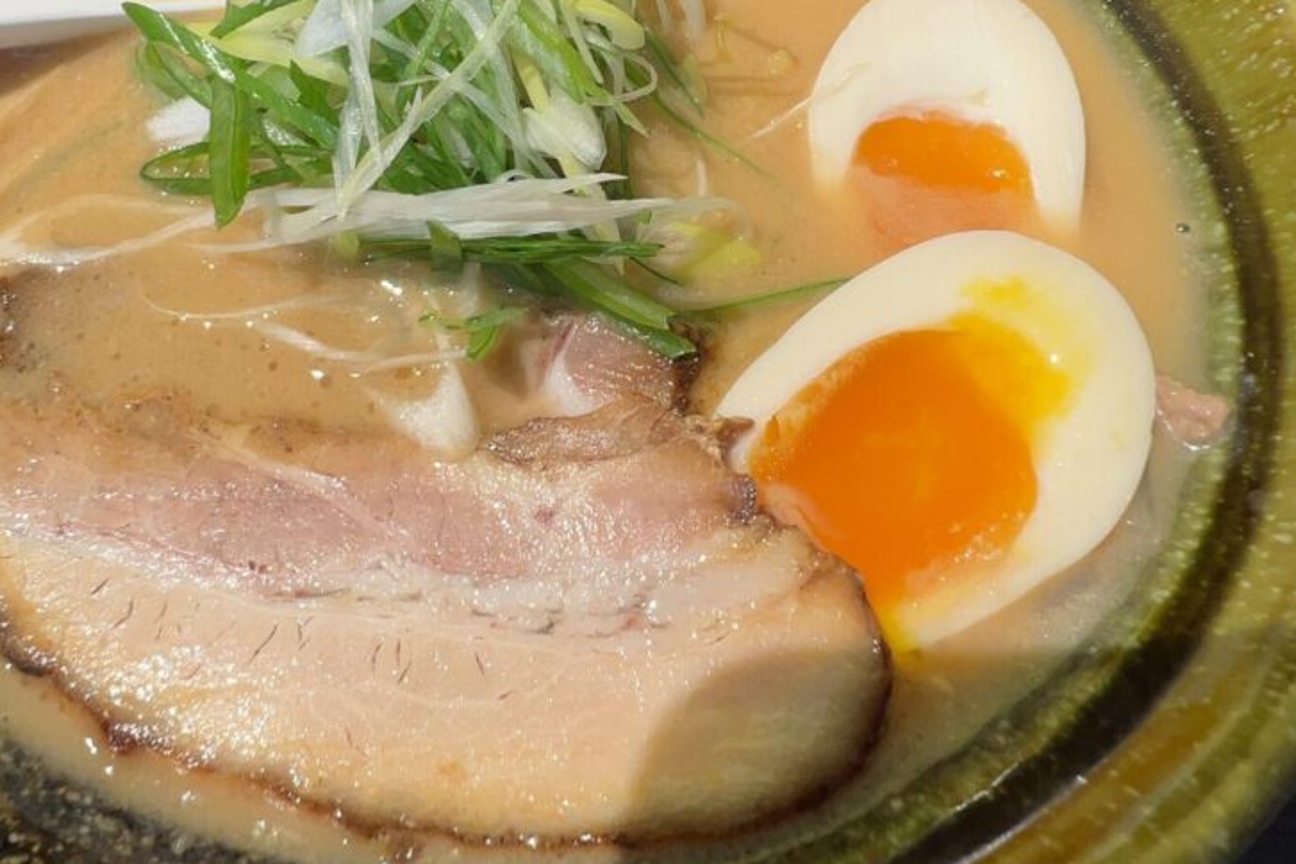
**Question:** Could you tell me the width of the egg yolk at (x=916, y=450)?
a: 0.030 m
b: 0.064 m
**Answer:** a

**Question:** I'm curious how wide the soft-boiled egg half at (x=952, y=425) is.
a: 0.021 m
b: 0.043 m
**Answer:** b

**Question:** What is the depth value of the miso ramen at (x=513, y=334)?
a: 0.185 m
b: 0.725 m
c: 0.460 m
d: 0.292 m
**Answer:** a

